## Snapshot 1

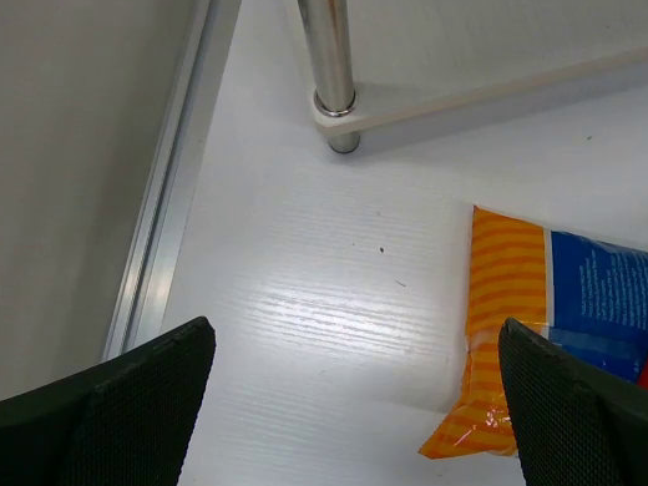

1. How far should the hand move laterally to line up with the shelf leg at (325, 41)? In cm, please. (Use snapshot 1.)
left by 2.0 centimeters
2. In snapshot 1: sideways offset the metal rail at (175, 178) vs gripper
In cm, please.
left by 15.9 centimeters
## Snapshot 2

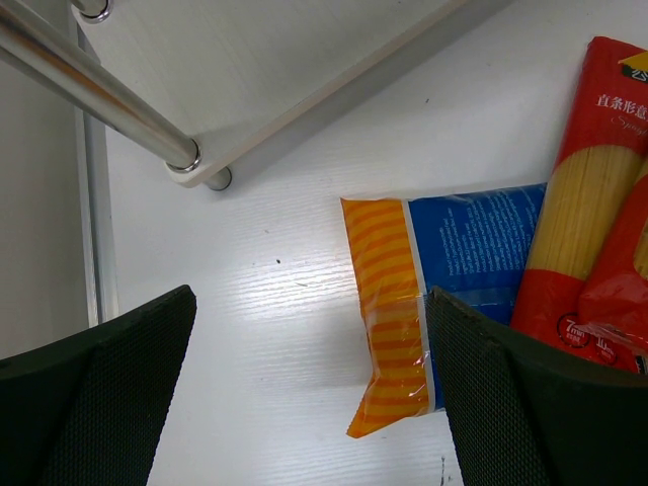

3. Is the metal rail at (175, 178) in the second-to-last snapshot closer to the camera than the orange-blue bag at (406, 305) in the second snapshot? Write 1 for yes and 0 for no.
0
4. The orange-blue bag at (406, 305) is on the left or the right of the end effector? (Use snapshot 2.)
right
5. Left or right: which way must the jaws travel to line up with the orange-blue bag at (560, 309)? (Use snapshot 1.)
right
